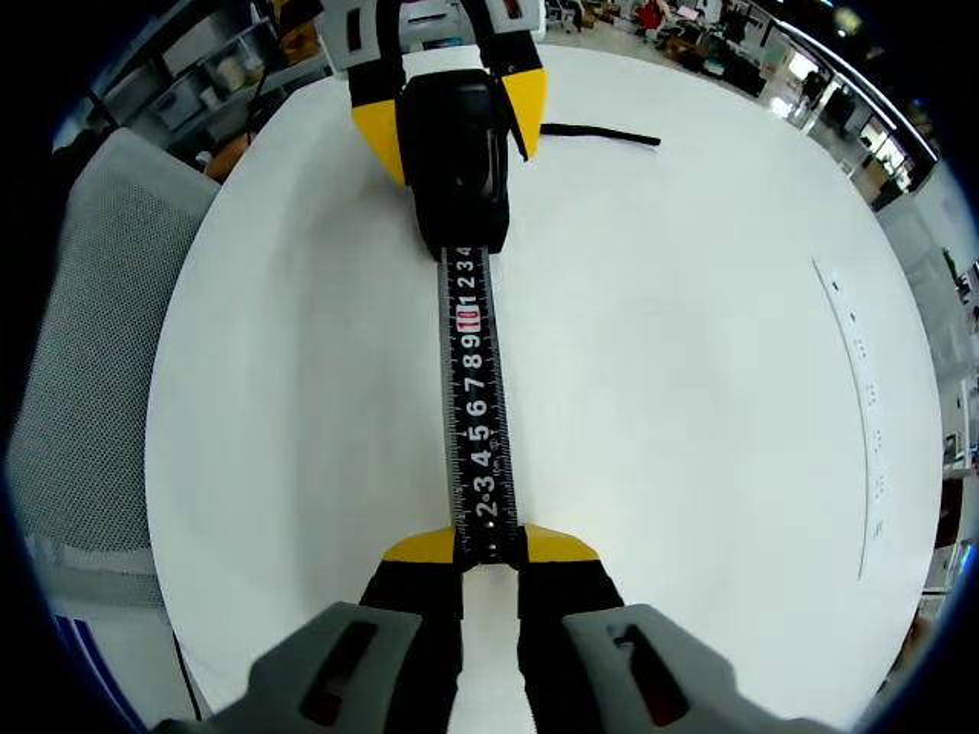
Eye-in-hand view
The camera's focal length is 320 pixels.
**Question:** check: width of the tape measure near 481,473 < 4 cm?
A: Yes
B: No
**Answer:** A

